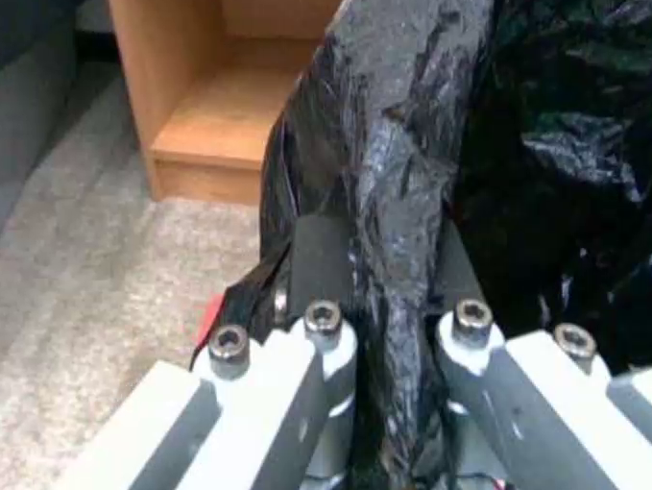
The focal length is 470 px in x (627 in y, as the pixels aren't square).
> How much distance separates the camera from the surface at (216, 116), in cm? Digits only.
68.0
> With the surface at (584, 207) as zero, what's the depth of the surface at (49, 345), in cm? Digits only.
31.9
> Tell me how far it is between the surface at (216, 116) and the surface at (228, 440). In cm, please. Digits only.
64.8
